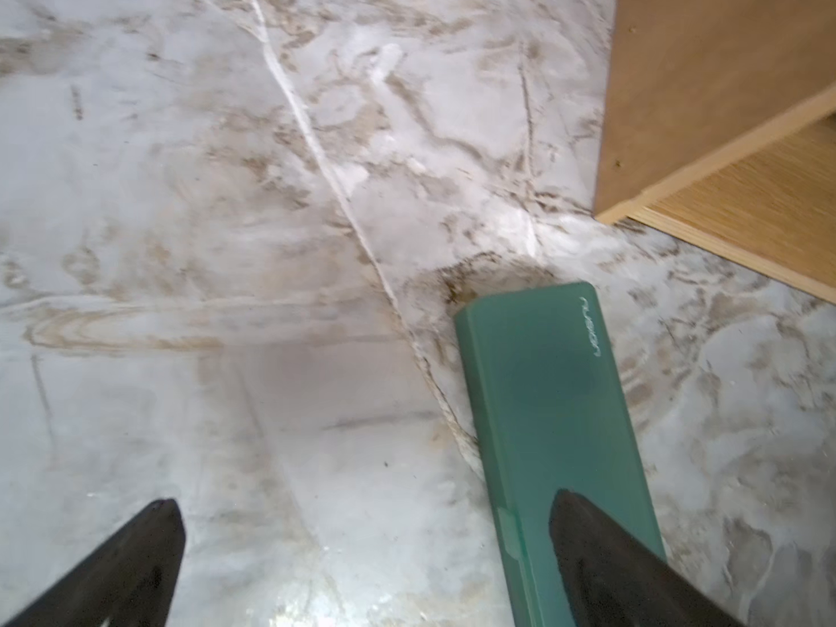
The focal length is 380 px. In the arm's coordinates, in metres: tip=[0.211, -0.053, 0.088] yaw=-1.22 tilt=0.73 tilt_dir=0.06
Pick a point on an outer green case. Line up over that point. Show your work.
Outer green case: at (550, 411)
Where the gripper would land: (323, 460)
Error right in the picture ≈ 0.099 m
Error up in the picture ≈ 0.019 m
Picture right, in the arm's axes = (cos(yaw), sin(yaw)) = (cos(-1.22), sin(-1.22)) = (0.344, -0.939)
Picture up, in the arm's axes = (-sin(yaw), cos(yaw)) = (0.939, 0.344)
Move = error right × picture right + error up × picture up = 0.099 × (0.344, -0.939) + 0.019 × (0.939, 0.344) = (0.052, -0.086) m
Goal = tip + move = (0.211, -0.053) + (0.052, -0.086) = (0.263, -0.139) m
Length of the move = √(0.052² + (-0.086)²) = 0.100 m
Lined up before the move (within 0.02 m)? 0.100 ≥ 0.02, so no
